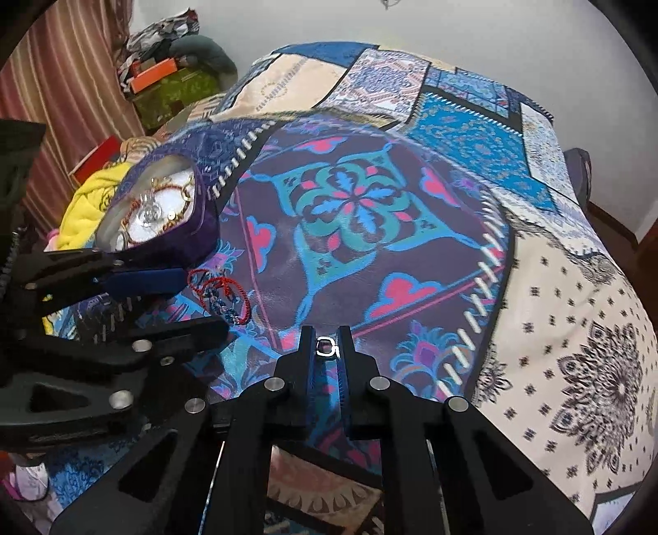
Query: Where along the depth axis is the point at (x=168, y=256), counting from the camera?
Result: Somewhere near 13.9 centimetres.
Query: How far off is the point at (x=154, y=260) from whoever took this picture?
Result: Maybe 13.5 centimetres.
Query: What's the difference between how far the point at (x=455, y=137) is and how far the point at (x=516, y=233) is from the camera?
Result: 20.5 centimetres behind.
Query: From the point at (x=330, y=155), how far is the point at (x=409, y=112)?
Result: Best guess: 32.2 centimetres.
Query: What's the depth of the point at (x=205, y=325) in this frame?
Result: The depth is 10.9 centimetres.
Query: Could you check which is nearer to the camera, the point at (x=409, y=112) or the point at (x=330, y=155)?
Result: That's the point at (x=330, y=155).
